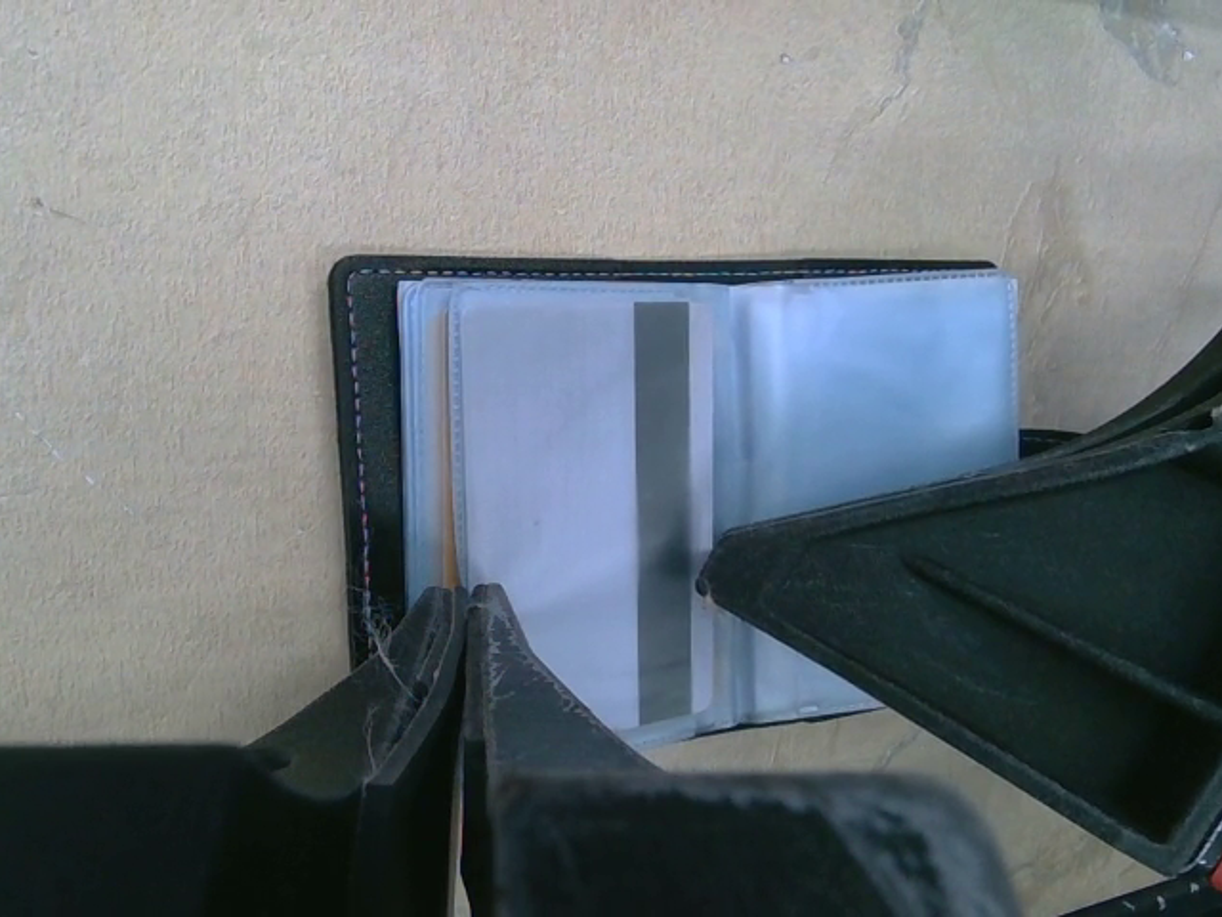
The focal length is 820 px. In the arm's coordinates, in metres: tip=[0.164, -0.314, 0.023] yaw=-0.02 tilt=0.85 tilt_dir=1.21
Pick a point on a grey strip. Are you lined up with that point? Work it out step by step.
Grey strip: pixel (657, 316)
Spot straight below the gripper: (444, 590)
Error right in the image: about 0.039 m
Error up in the image: about 0.054 m
Image right, in the arm's axes = (cos(yaw), sin(yaw)) = (cos(-0.02), sin(-0.02)) = (1.000, -0.020)
Image up, in the arm's axes = (-sin(yaw), cos(yaw)) = (0.020, 1.000)
Move = error right * image right + error up * image up = 0.039 * (1.000, -0.020) + 0.054 * (0.020, 1.000) = (0.040, 0.053) m
Goal = tip + move = (0.164, -0.314) + (0.040, 0.053) = (0.204, -0.261) m
Distance to move = sqrt(0.040^2 + 0.053^2) = 0.066 m
Lined up (within 0.02 m)? 0.066 >= 0.02, so no
